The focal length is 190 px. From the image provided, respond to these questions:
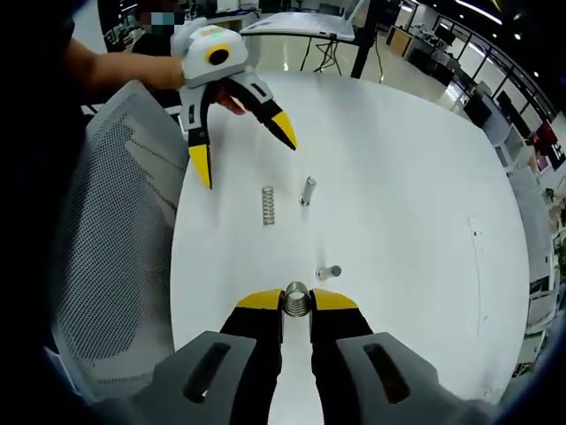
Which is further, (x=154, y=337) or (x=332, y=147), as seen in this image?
(x=332, y=147)

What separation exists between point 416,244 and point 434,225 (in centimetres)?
6.5

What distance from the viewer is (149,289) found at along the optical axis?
190 millimetres

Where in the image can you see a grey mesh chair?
[116, 230]

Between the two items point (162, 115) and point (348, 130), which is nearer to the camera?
point (162, 115)

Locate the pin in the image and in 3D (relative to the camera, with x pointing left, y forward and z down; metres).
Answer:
[327,272], at (-0.039, 0.183, 0.065)

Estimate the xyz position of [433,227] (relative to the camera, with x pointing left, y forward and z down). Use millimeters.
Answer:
(-254, 260, 34)

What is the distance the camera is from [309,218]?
252 millimetres

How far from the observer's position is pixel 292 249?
0.233 metres

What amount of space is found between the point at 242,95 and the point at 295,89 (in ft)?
0.783

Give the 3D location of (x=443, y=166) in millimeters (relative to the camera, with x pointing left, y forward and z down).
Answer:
(-366, 328, -103)

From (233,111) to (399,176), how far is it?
300mm

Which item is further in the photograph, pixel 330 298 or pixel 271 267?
pixel 271 267

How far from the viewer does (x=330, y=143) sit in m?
0.311

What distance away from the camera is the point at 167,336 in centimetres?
18.2

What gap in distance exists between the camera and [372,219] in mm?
258

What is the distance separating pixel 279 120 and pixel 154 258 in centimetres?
25.4

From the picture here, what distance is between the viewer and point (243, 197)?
259 millimetres

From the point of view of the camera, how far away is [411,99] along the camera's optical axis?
433 millimetres
